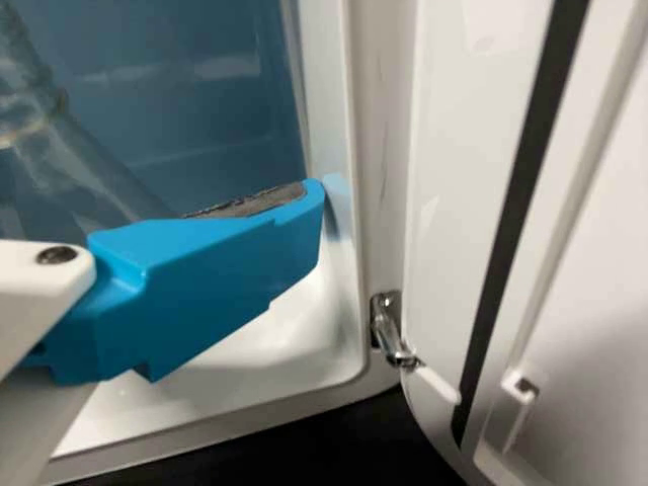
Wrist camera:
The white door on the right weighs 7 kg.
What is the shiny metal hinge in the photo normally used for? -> It joins a door to its frame so that the door can swing.
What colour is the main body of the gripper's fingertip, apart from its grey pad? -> Bright blue
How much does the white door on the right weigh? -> The white door weighs 7 kg.
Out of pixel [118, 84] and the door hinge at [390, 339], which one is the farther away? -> Pixel [118, 84], I'd say.
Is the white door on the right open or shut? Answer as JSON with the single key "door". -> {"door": "open"}
